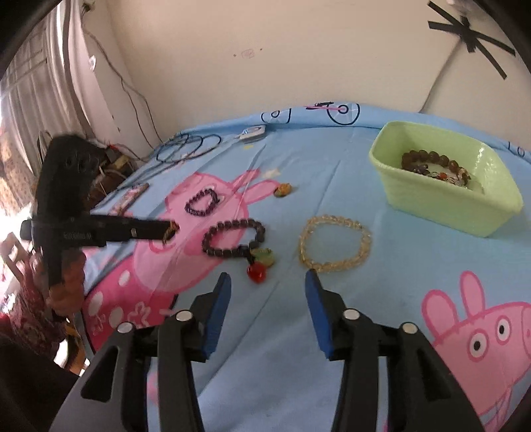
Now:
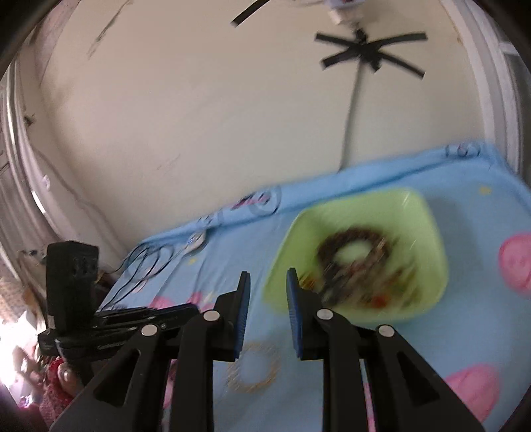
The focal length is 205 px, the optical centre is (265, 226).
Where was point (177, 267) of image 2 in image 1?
[227, 150]
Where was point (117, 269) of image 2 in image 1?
[142, 157]
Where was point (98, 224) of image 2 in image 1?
[139, 109]
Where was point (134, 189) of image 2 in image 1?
[195, 75]
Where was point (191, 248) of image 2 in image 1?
[247, 136]
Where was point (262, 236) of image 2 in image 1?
[337, 137]
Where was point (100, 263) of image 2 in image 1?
[129, 148]
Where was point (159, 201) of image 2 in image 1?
[220, 90]
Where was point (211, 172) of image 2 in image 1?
[292, 72]
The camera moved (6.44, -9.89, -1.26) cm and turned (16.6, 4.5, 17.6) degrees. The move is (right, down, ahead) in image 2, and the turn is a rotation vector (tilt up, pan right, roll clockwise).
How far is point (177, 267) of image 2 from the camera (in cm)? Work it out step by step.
Match in image 1: (227, 150)
Lens distortion: too large to triangulate
Estimated depth ≈ 44.6 cm
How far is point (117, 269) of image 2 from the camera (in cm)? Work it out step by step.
Match in image 1: (142, 157)
Lens distortion: too large to triangulate
Estimated depth ≈ 73.6 cm
